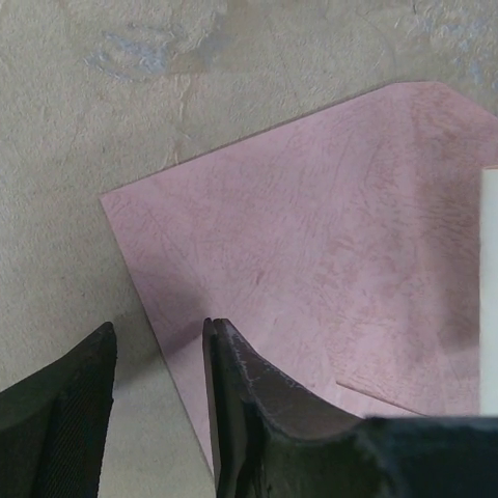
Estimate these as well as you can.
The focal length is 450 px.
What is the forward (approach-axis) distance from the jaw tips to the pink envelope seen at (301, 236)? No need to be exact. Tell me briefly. 3 cm in the pointing direction.
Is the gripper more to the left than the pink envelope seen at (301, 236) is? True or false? True
